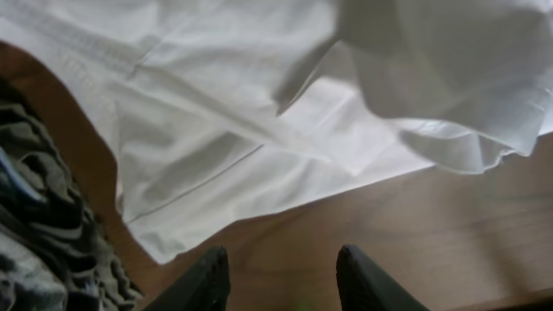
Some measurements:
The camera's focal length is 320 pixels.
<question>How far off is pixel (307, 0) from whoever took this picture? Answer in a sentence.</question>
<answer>I'd say 14.6 centimeters.</answer>
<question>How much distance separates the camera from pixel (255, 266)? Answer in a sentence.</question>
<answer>It's about 28.8 centimeters away.</answer>
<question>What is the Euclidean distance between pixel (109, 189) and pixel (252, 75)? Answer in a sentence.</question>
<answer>It's about 15.5 centimeters.</answer>
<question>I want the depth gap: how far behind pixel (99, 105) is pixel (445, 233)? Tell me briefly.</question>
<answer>Roughly 4.5 centimeters farther from the camera.</answer>
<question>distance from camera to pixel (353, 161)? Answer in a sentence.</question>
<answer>I'd estimate 19.4 centimeters.</answer>
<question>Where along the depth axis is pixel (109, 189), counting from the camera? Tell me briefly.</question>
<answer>Estimated at 24.7 centimeters.</answer>
